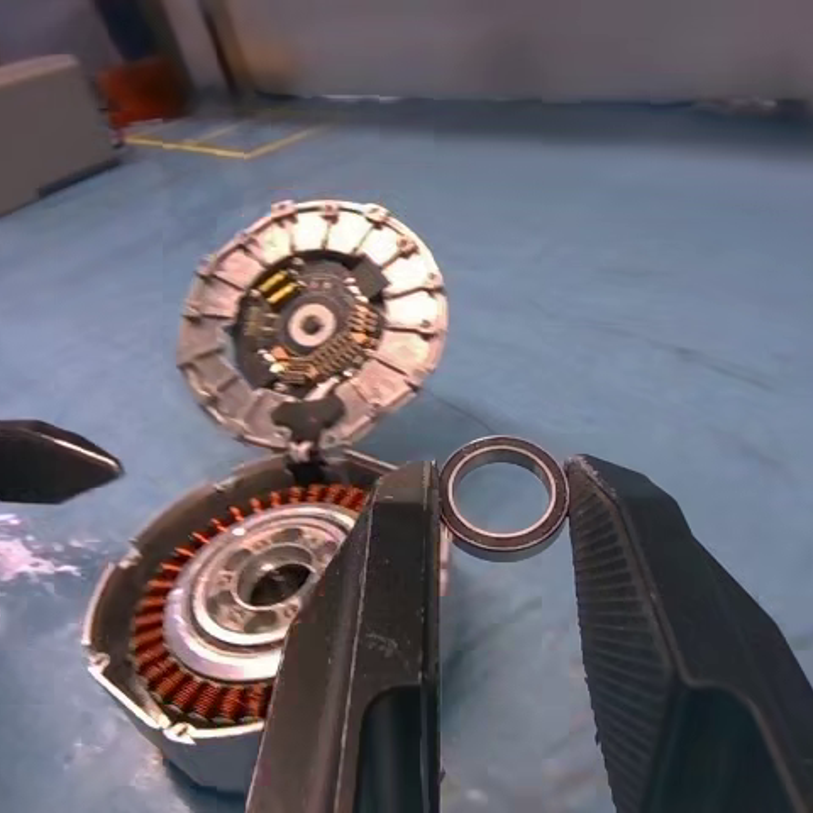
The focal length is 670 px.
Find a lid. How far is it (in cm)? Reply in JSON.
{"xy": [322, 304], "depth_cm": 23.3}
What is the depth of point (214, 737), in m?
0.144
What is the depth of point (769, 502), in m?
0.207
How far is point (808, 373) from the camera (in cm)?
25.5
